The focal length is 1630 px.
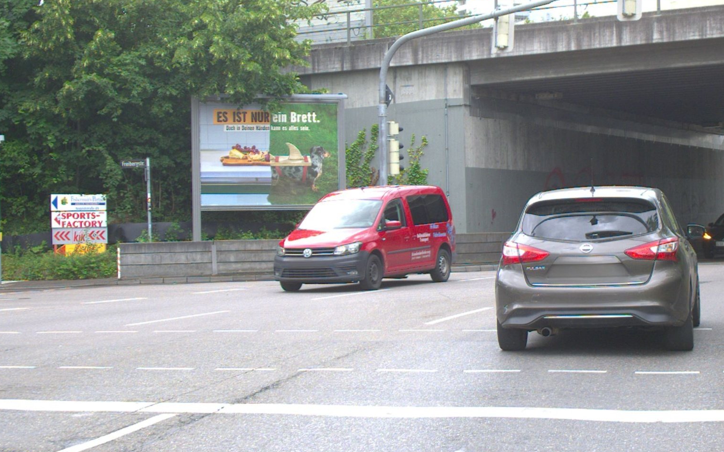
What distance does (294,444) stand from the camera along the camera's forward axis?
959 centimetres

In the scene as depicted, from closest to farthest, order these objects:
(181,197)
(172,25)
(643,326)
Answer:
(643,326) → (172,25) → (181,197)

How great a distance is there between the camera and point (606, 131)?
52321 millimetres

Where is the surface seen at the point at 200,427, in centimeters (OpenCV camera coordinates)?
(-103, 127, 1035)

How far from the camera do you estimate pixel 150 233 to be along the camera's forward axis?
4022 centimetres

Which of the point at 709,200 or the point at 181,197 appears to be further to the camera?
the point at 709,200

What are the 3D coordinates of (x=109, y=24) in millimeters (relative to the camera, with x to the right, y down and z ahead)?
(-6134, -4866, 39442)

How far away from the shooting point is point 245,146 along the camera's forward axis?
39902 mm

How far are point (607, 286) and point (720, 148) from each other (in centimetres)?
5021

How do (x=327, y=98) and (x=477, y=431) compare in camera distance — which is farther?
(x=327, y=98)

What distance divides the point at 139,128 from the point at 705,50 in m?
14.5

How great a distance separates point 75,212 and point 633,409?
30.0 metres

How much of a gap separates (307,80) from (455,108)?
616cm

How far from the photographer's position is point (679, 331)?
541 inches

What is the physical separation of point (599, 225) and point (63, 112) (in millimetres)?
27491

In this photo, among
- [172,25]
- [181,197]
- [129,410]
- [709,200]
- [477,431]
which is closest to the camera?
[477,431]

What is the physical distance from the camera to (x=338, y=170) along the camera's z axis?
1599 inches

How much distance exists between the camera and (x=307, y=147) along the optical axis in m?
40.4

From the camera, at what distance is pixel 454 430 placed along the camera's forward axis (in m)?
10.1

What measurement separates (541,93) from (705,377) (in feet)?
117

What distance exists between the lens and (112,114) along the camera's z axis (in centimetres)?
4358

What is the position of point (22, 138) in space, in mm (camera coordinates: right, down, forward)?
(-8512, -2172, 40789)

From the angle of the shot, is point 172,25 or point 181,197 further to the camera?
point 181,197
